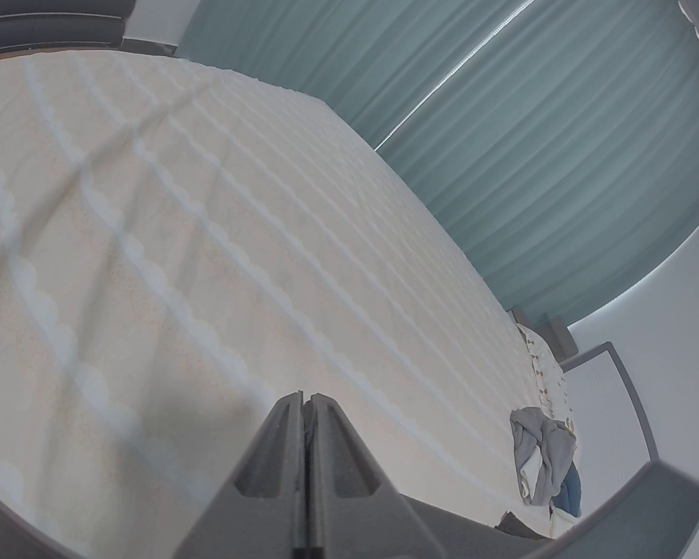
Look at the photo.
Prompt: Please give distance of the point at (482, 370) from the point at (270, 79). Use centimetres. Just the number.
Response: 183.8

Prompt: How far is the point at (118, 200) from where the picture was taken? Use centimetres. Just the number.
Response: 14.3

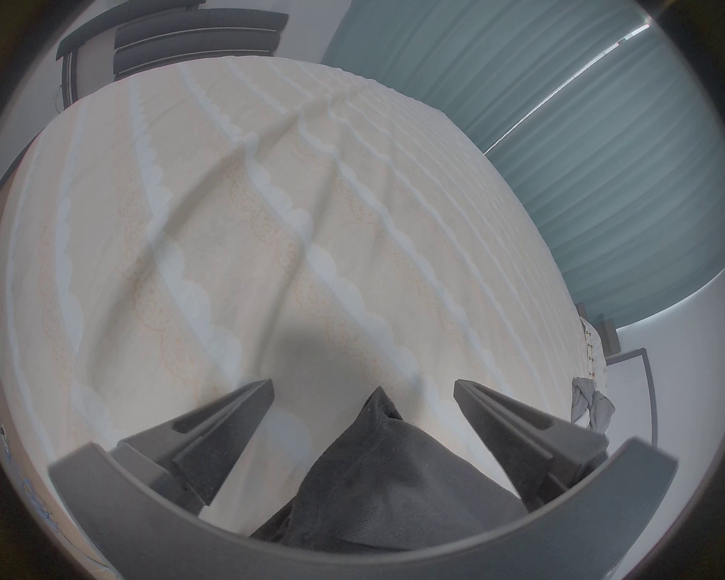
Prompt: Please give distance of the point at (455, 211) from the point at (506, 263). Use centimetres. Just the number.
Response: 13.6

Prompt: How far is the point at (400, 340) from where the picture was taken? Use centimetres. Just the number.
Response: 12.6

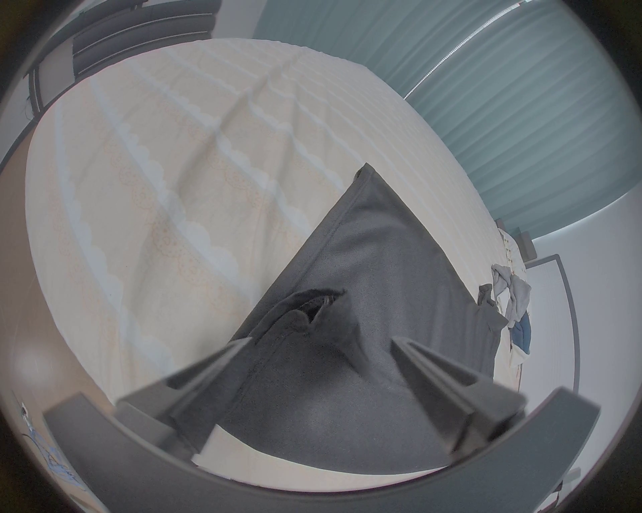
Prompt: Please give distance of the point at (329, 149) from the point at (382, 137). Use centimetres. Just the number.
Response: 18.5

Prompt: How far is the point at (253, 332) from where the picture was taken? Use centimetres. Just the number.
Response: 10.6

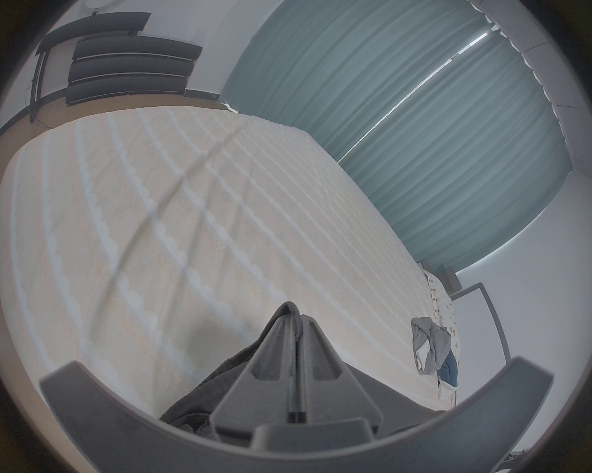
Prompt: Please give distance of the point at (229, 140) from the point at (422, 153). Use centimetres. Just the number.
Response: 148.8

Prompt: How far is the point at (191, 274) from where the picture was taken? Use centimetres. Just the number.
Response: 17.7

